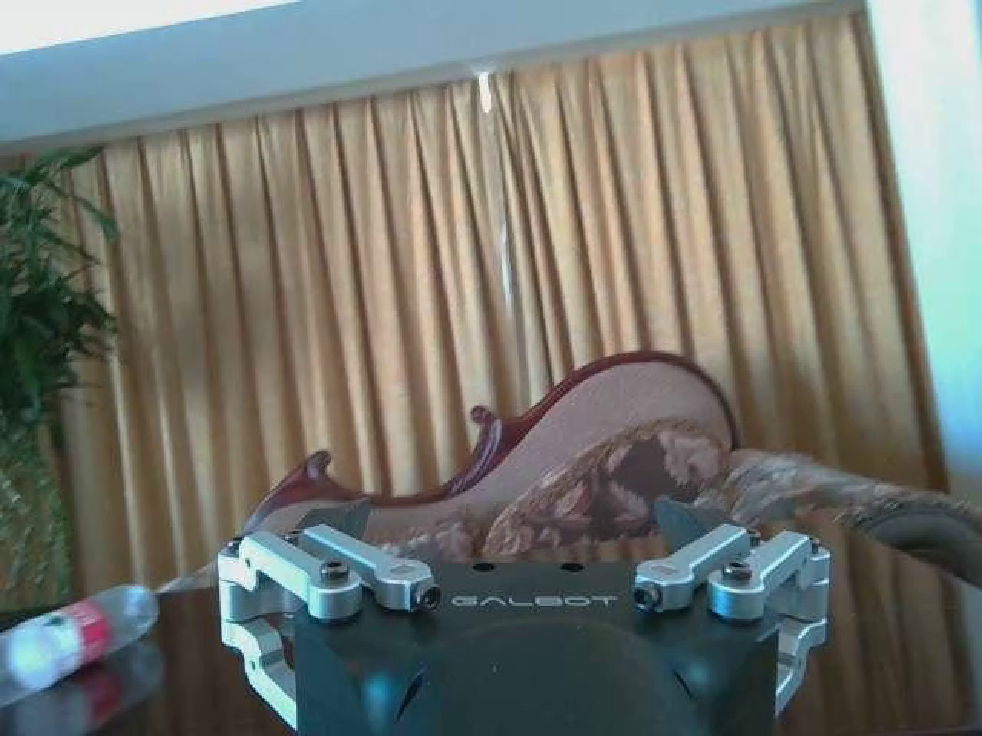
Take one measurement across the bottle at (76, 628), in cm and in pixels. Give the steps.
Physical span ≈ 5.8 cm
Edges: (66, 608), (92, 660)
Apparent span = sqrt((92 - 66)^2 + (660 - 608)^2) = 58 px
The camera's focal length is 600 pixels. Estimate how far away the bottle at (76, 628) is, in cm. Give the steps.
Depth = focal length * physical span / apparent span = 600 * 5.8 / 58 = 60.0 cm
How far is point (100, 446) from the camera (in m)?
2.64
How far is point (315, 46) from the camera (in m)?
2.07
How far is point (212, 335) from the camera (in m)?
2.62
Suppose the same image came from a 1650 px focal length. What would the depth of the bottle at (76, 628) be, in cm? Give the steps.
Depth = focal length * physical span / apparent span = 1650 * 5.8 / 58 = 165.0 cm
